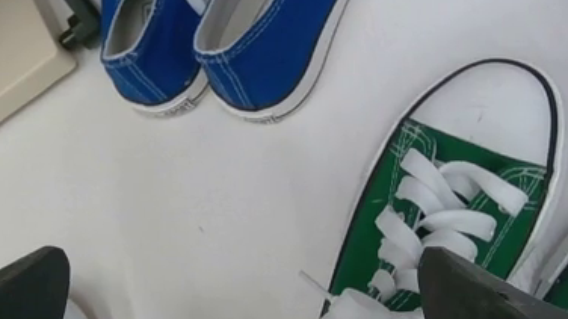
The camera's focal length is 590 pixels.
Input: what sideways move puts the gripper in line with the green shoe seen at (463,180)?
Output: 100 mm to the right.
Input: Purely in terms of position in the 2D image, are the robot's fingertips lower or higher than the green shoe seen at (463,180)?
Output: Lower.
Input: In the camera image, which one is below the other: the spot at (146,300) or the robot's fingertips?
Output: The spot at (146,300).
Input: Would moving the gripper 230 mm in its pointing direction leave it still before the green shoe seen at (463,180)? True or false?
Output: False.
